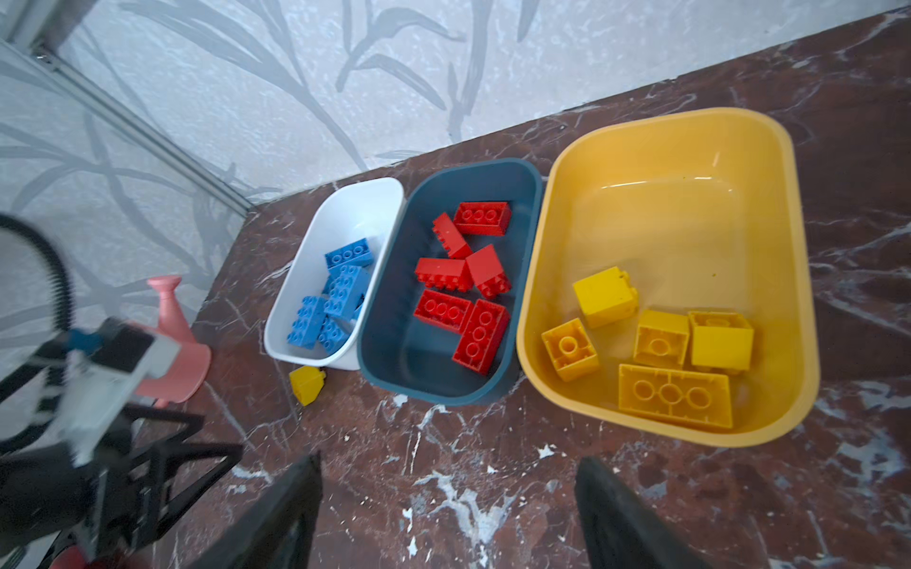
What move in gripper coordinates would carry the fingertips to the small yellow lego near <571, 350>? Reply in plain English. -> Using the gripper's own axes, the move from the fingertips to the small yellow lego near <571, 350> is 0.102 m right, 0.074 m down and 0.152 m forward.
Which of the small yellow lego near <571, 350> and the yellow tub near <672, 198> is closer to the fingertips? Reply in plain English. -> Of the yellow tub and the small yellow lego near <571, 350>, the one closer to the gripper's fingertips is the small yellow lego.
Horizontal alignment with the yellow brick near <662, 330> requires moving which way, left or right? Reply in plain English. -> In this image, the yellow brick near <662, 330> sits on the gripper's right.
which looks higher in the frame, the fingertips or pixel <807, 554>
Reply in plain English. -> In the frame, the fingertips appear higher than pixel <807, 554>.
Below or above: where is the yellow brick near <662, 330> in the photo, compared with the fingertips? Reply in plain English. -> The yellow brick near <662, 330> appears above the fingertips in the photo.
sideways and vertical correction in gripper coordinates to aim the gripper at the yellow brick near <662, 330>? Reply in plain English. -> To center the yellow brick near <662, 330> on the tool axis, the gripper moves 0.161 m right and 0.046 m down.
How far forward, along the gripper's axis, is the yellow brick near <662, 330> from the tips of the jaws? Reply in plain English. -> For the fingertips to be even with the yellow brick near <662, 330>, the arm must advance 0.139 m.
